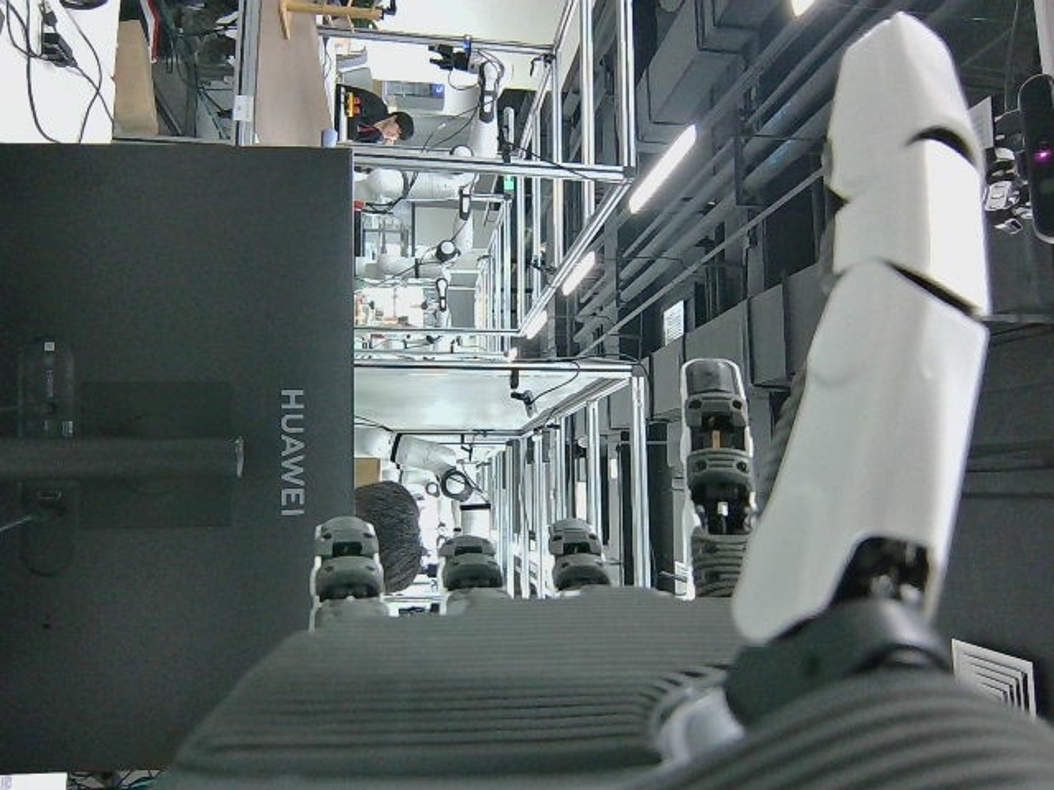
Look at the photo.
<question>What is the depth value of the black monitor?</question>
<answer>Maybe 0.651 m.</answer>
